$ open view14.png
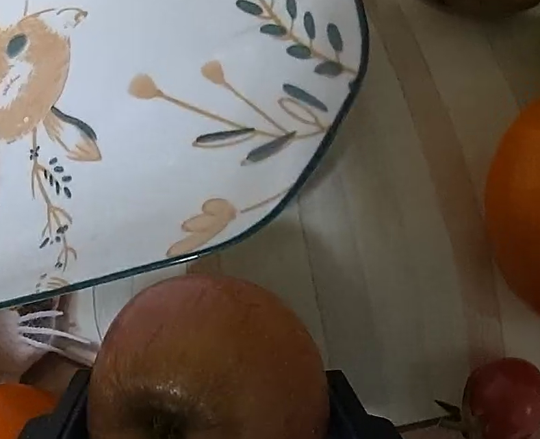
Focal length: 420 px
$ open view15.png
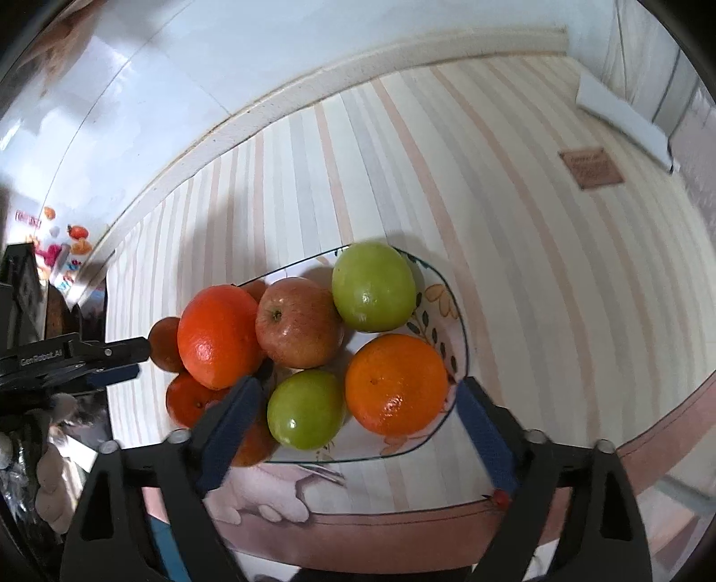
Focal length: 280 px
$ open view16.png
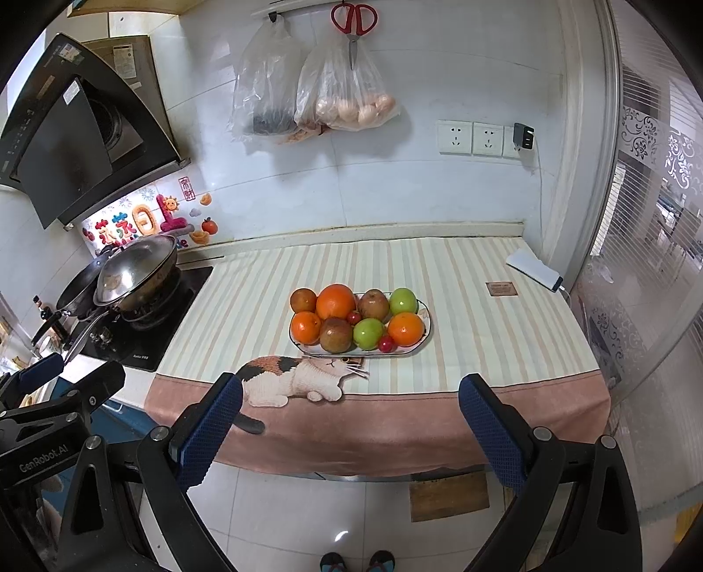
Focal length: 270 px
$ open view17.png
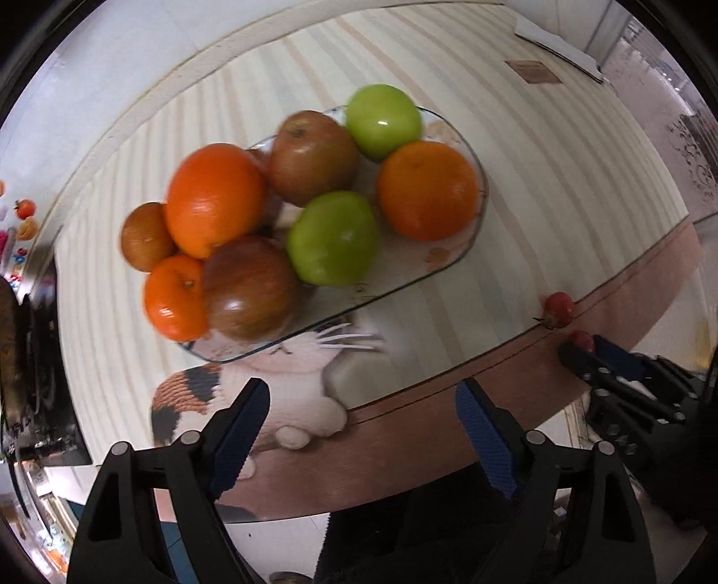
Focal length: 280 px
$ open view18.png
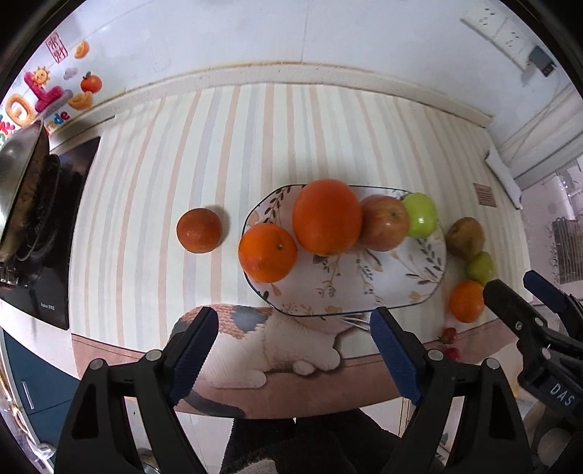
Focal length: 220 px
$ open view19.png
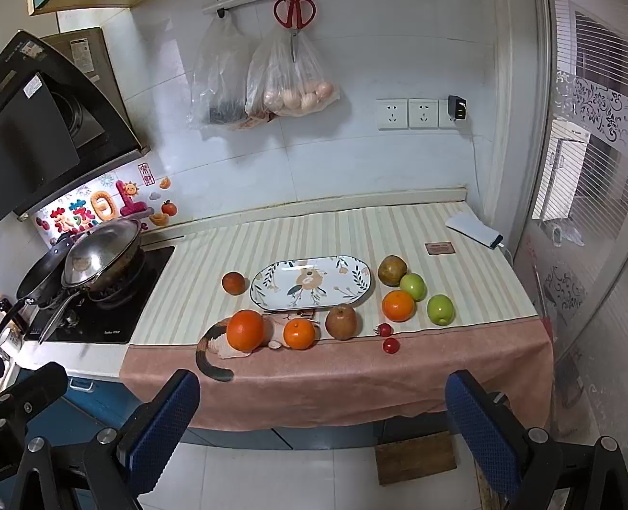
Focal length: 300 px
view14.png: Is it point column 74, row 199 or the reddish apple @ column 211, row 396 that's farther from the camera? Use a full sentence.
As for point column 74, row 199 and the reddish apple @ column 211, row 396, the farther away is point column 74, row 199.

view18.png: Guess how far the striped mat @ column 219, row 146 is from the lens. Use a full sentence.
The camera depth at the striped mat @ column 219, row 146 is 31 centimeters.

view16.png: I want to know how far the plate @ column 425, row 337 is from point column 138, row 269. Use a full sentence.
The distance from the plate @ column 425, row 337 to point column 138, row 269 is 70 centimeters.

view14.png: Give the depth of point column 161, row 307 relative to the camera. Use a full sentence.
The z-distance from the camera to point column 161, row 307 is 9 centimeters.

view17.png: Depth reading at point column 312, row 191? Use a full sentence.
The camera depth at point column 312, row 191 is 16 centimeters.

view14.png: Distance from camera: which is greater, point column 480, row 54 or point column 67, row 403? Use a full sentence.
Measured from the camera, the farther of point column 480, row 54 and point column 67, row 403 is point column 480, row 54.

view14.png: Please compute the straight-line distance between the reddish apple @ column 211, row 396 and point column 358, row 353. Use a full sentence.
Taking depth into account, the reddish apple @ column 211, row 396 and point column 358, row 353 are 6 centimeters apart.

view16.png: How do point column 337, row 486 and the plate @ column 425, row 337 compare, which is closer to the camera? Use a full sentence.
In the depth comparison of point column 337, row 486 and the plate @ column 425, row 337, the closer one is the plate @ column 425, row 337.

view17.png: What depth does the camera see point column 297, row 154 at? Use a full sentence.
Looking through the camera, point column 297, row 154 is about 14 centimeters away.

